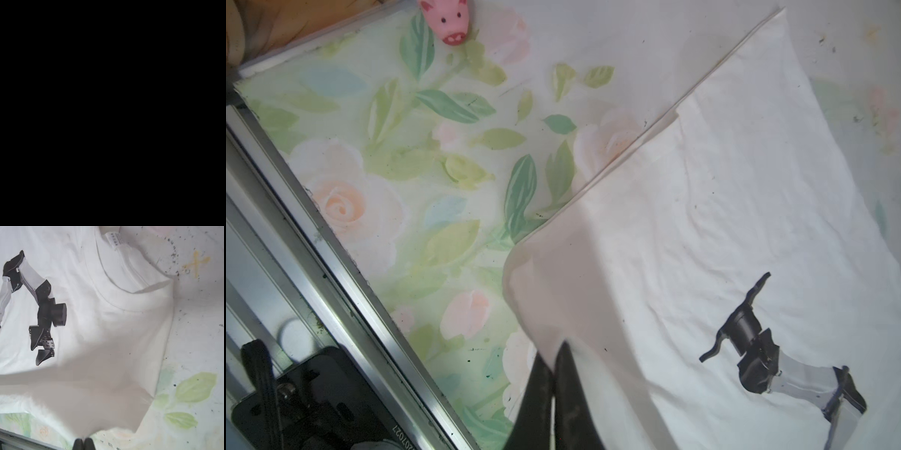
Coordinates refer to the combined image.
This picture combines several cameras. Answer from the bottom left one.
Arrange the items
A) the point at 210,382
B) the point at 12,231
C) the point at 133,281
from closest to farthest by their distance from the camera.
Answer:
the point at 210,382, the point at 133,281, the point at 12,231

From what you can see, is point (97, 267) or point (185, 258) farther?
point (97, 267)

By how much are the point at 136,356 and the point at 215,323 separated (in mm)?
96

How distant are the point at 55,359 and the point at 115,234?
20.9 cm

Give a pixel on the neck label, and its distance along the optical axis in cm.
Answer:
(115, 240), 22.1 cm

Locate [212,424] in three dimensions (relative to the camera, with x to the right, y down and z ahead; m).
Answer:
(0.123, 0.104, 0.215)

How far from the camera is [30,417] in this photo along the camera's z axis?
1.067 ft

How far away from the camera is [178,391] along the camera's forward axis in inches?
8.87

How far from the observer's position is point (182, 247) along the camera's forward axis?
0.22m

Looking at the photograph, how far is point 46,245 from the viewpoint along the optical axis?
0.28 metres

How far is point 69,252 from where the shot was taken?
269 millimetres

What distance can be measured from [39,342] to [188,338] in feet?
0.83

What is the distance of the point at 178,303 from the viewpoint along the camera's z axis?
0.22 meters

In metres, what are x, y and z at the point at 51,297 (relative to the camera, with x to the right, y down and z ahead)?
(-0.114, -0.068, 0.285)

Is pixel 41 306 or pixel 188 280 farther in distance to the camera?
pixel 41 306

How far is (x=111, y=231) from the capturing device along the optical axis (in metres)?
0.24

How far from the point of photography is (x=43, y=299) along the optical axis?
0.29 m

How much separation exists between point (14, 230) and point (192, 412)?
428 mm
